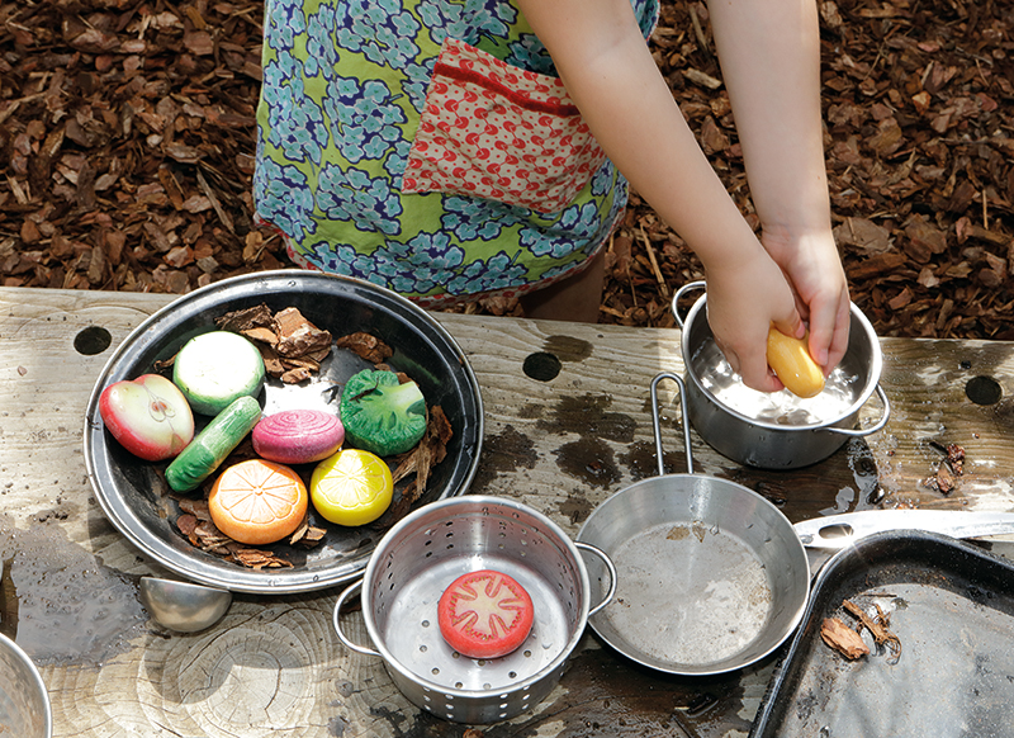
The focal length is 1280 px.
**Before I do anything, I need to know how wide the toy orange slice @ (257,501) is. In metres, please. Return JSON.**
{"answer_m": 0.065}

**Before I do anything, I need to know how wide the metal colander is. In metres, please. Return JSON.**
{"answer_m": 0.142}

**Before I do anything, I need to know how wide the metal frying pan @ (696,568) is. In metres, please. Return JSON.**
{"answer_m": 0.145}

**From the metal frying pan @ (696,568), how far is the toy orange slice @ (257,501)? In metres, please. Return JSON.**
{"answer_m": 0.293}

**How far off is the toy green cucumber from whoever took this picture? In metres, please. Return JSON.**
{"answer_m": 0.843}

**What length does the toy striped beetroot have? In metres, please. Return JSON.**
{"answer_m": 0.061}

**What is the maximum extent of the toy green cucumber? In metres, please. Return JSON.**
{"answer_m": 0.079}

